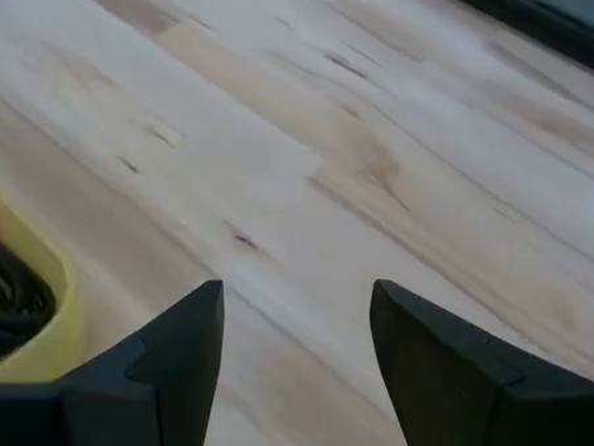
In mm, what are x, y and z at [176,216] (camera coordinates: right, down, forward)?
(-62, -3, 220)

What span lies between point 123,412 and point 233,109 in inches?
9.45

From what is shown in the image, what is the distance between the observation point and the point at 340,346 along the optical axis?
20.3 cm

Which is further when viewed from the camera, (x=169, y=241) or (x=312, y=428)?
(x=169, y=241)

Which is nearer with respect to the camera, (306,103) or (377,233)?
(377,233)

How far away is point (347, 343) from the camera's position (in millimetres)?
204

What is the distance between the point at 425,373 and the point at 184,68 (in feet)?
0.841

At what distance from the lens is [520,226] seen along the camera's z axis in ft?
0.867

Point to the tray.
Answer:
(61, 322)

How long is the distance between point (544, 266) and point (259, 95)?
0.192m

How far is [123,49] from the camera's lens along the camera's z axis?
0.278 metres

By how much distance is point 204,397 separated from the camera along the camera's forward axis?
3.28 inches

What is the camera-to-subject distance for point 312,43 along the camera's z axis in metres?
0.320

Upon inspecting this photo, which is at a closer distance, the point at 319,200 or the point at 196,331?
the point at 196,331

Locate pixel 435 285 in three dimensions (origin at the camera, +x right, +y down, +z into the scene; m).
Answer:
(0.070, 0.032, 0.231)

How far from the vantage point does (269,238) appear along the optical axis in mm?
225

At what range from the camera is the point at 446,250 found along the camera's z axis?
244 millimetres

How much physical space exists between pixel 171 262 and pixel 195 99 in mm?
113
